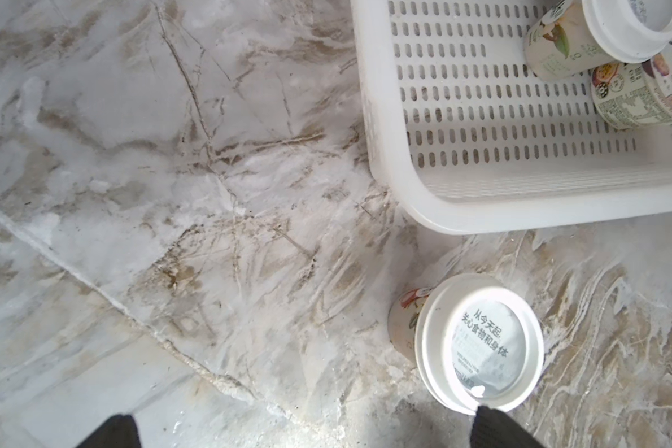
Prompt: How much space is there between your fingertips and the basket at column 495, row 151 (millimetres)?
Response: 269 mm

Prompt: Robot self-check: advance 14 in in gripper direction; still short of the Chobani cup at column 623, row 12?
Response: no

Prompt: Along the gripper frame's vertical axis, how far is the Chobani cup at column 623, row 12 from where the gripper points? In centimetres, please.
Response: up 8.6 cm

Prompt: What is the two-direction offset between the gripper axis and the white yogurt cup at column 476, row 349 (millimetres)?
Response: right 92 mm; down 68 mm

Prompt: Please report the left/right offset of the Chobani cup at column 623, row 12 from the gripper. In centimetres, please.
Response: right 19.0 cm

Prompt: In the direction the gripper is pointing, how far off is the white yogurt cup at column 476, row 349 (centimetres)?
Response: 9.1 cm

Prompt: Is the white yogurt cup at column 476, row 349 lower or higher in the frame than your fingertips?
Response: higher

